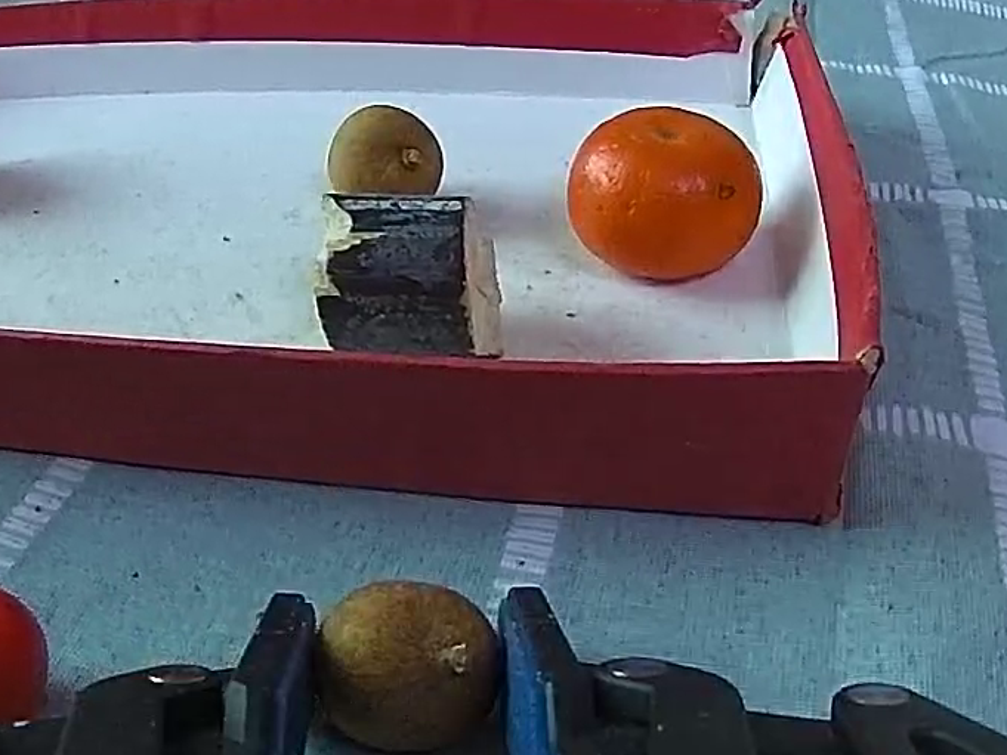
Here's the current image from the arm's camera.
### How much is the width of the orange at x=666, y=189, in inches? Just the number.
1.8

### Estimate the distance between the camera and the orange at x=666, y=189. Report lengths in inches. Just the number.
9.5

